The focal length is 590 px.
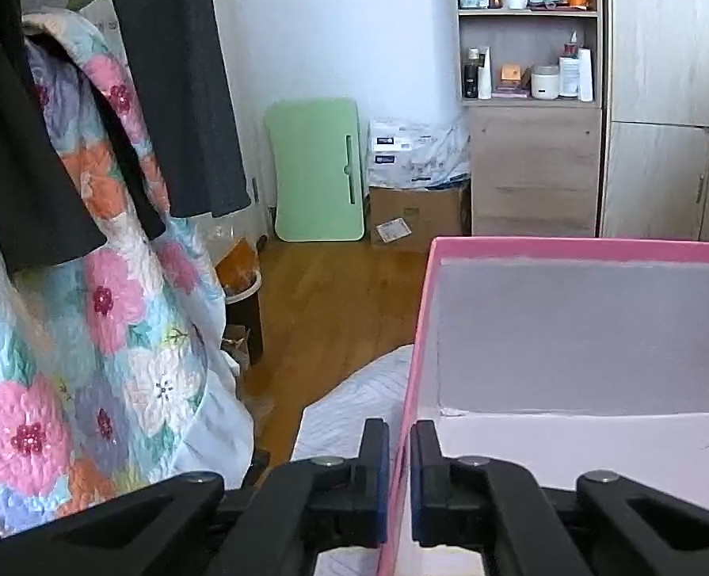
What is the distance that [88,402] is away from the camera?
2.810ft

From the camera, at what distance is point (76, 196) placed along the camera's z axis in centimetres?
77.8

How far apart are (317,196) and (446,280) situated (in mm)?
2245

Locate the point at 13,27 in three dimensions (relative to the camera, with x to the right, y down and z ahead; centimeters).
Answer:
(-50.1, -37.7, 69.3)

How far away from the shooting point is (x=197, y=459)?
1.038 m

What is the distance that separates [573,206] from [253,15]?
1475mm

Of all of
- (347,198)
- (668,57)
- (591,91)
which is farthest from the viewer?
(347,198)

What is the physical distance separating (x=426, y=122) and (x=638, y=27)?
912mm

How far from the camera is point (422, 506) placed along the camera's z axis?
95mm

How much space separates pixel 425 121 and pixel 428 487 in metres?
2.274

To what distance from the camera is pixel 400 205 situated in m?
2.268

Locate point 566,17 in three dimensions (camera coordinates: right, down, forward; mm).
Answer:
(737, -965, 1835)

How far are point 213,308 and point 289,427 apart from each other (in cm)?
42.4

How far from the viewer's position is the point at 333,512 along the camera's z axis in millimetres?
94

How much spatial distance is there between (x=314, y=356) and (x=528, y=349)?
1480mm

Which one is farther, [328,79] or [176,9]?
[328,79]

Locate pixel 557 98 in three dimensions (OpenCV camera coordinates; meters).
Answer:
(0.693, -0.659, 1.882)

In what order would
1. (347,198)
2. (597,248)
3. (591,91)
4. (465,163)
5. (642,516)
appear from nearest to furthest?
(642,516) → (597,248) → (591,91) → (465,163) → (347,198)

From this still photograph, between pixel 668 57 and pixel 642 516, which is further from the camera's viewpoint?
pixel 668 57

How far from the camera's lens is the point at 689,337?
289 millimetres

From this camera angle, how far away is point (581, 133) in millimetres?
1859

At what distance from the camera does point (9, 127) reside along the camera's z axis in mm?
697
